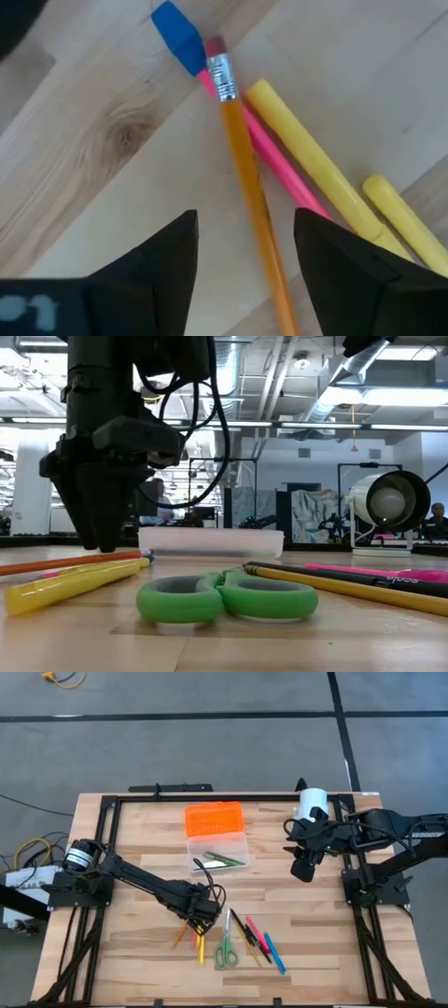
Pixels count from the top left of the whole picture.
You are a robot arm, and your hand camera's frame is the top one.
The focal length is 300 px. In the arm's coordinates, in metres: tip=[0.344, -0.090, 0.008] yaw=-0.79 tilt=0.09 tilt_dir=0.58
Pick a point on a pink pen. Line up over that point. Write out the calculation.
Pink pen: pixel (272, 163)
Spot straight below the gripper: (247, 211)
Error right in the picture ≈ 0.008 m
Error up in the picture ≈ 0.020 m
Picture right, in the arm's axes = (cos(yaw), sin(yaw)) = (cos(-0.79), sin(-0.79)) = (0.704, -0.710)
Picture up, in the arm's axes = (-sin(yaw), cos(yaw)) = (0.710, 0.704)
Move = error right × picture right + error up × picture up = 0.008 × (0.704, -0.710) + 0.020 × (0.710, 0.704) = (0.020, 0.008) m
New position = tip + move = (0.344, -0.090) + (0.020, 0.008) = (0.364, -0.082) m
Distance to move = √(0.020² + 0.008²) = 0.022 m
Lined up to begin with (within 0.02 m)? 0.022 ≥ 0.02, so no
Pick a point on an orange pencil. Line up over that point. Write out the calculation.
Orange pencil: pixel (243, 159)
Spot straight below the gripper: (247, 211)
Error right in the picture ≈ -0.003 m
Error up in the picture ≈ 0.021 m
Picture right, in the arm's axes = (cos(yaw), sin(yaw)) = (cos(-0.79), sin(-0.79)) = (0.704, -0.710)
Picture up, in the arm's axes = (-sin(yaw), cos(yaw)) = (0.710, 0.704)
Move = error right × picture right + error up × picture up = -0.003 × (0.704, -0.710) + 0.021 × (0.710, 0.704) = (0.013, 0.017) m
New position = tip + move = (0.344, -0.090) + (0.013, 0.017) = (0.357, -0.073) m
Distance to move = √(0.013² + 0.017²) = 0.021 m
Lined up to begin with (within 0.02 m)? 0.021 ≥ 0.02, so no
